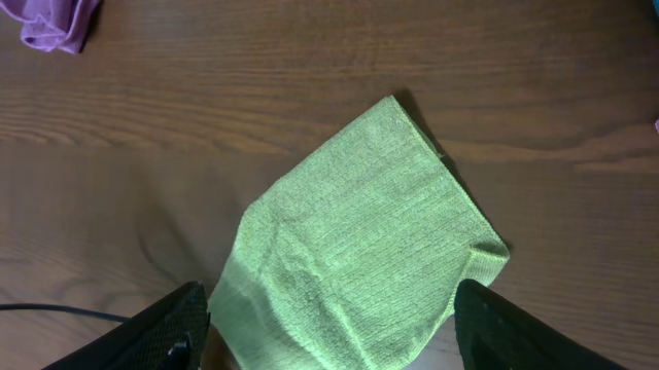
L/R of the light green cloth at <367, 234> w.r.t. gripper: Right
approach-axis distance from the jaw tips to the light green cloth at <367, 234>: 19.5 centimetres
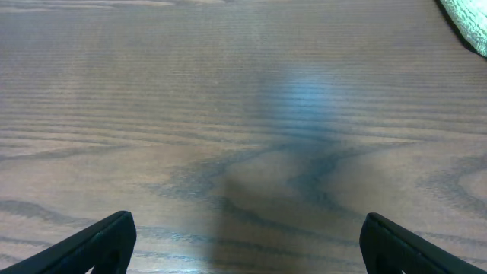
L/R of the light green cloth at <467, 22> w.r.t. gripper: Right
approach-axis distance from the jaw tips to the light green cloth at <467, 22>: 18.9 centimetres
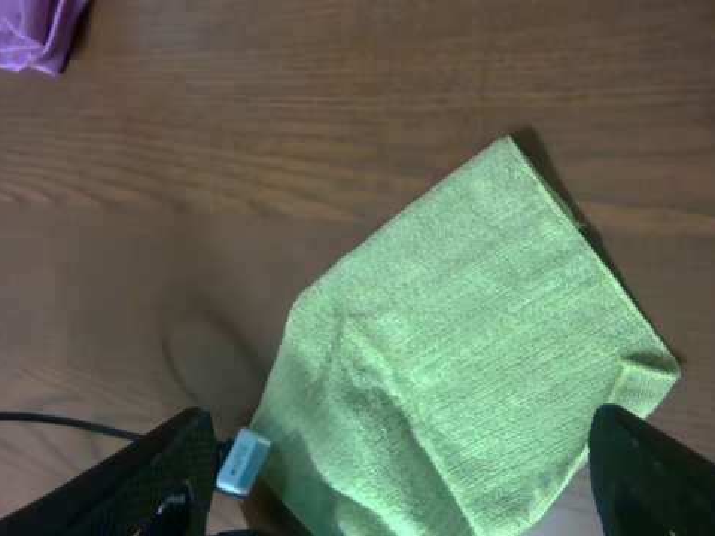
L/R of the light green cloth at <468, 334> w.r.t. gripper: Right
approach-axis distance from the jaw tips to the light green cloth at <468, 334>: 19.7 centimetres
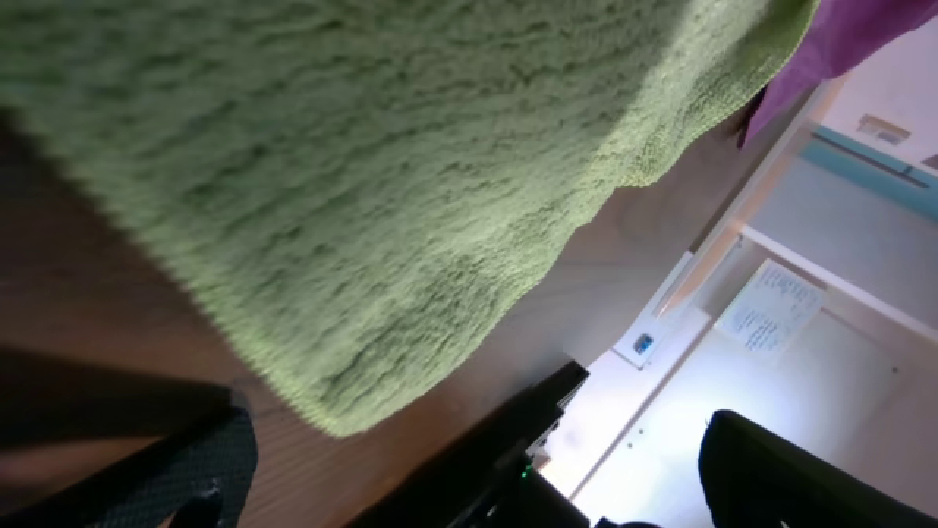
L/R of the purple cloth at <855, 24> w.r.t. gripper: Right
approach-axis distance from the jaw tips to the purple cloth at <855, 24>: 31.6 centimetres
